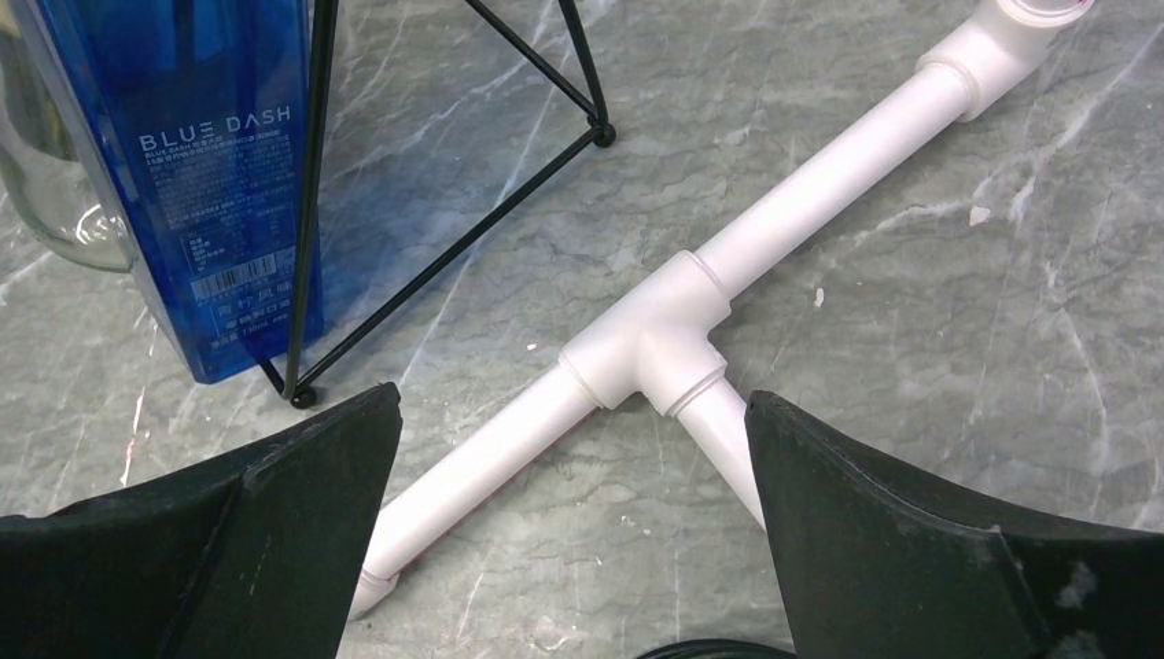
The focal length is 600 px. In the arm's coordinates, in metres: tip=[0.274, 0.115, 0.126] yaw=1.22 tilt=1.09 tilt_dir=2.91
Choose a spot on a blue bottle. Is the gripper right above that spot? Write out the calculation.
Blue bottle: at (183, 69)
Where the gripper would land: (637, 422)
Offset right in the picture: about -0.100 m
Offset up in the picture: about 0.087 m
Picture right, in the arm's axes = (cos(yaw), sin(yaw)) = (cos(1.22), sin(1.22)) = (0.344, 0.939)
Picture up, in the arm's axes = (-sin(yaw), cos(yaw)) = (-0.939, 0.344)
Move = offset right * picture right + offset up * picture up = -0.100 * (0.344, 0.939) + 0.087 * (-0.939, 0.344) = (-0.116, -0.064) m
Target = tip + move = (0.274, 0.115) + (-0.116, -0.064) = (0.158, 0.051) m
Distance to move = sqrt((-0.116)^2 + (-0.064)^2) = 0.132 m
Lined up (within 0.02 m)? 0.132 >= 0.02, so no
